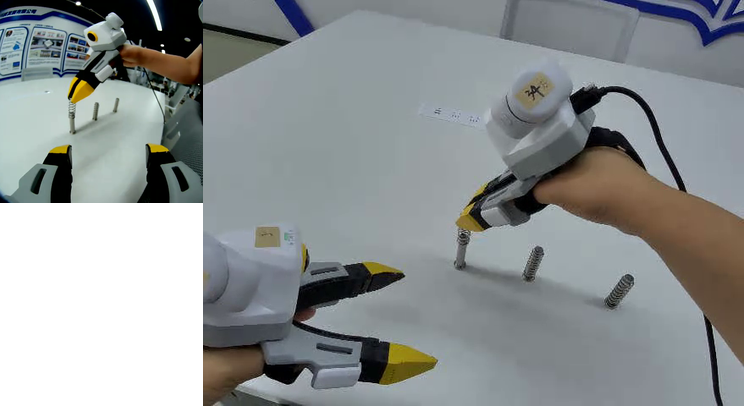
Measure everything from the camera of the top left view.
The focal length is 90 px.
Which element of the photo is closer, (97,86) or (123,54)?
(123,54)

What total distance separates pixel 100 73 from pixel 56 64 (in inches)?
90.75

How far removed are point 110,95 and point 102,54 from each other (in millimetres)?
432

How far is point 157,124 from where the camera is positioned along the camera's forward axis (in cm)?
31.4

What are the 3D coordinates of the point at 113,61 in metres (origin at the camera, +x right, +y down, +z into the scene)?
(0.022, -0.076, 0.158)

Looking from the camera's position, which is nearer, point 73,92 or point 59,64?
point 73,92

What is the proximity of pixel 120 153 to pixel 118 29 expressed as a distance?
10.24 inches

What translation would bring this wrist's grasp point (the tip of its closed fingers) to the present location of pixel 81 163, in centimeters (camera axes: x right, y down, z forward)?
(-5.0, 5.4, 2.1)

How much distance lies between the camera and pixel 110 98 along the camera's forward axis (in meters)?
0.53

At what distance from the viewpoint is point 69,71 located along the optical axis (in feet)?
7.60

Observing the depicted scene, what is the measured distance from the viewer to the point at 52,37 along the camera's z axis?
4.946 ft

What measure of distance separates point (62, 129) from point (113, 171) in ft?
0.53

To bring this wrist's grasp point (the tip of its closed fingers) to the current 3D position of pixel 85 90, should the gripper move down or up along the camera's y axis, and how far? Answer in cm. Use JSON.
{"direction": "up", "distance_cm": 8.1}

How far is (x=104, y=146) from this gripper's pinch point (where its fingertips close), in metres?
0.09

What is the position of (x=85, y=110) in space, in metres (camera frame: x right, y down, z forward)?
(-0.060, 0.035, 0.341)

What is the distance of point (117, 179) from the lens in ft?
0.36

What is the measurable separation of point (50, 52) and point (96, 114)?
2220 millimetres

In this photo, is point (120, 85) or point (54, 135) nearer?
point (54, 135)

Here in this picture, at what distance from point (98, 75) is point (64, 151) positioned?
128 millimetres

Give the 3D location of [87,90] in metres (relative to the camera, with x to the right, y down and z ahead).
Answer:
(-0.025, -0.020, 0.159)

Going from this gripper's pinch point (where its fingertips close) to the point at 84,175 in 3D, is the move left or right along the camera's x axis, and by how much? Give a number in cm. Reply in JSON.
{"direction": "left", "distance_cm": 4.2}

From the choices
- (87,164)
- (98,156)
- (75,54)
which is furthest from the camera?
(75,54)

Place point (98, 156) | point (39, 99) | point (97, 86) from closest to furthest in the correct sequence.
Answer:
1. point (98, 156)
2. point (39, 99)
3. point (97, 86)

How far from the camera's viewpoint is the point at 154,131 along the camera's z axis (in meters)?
0.26

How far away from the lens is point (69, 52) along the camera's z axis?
204.2 centimetres

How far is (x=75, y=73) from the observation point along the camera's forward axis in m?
2.48

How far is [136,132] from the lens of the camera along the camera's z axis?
251mm
